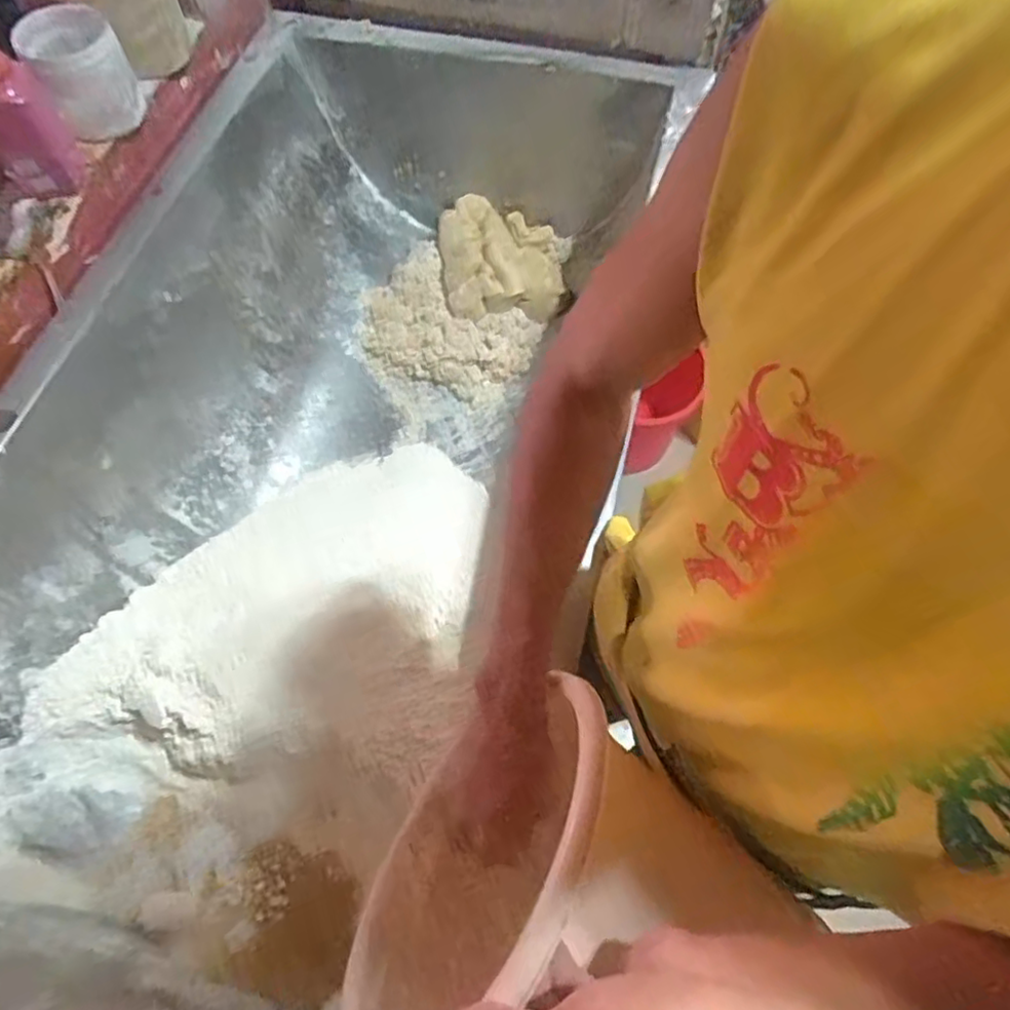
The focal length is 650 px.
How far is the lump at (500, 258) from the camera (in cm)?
116.2
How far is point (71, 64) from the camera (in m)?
0.753
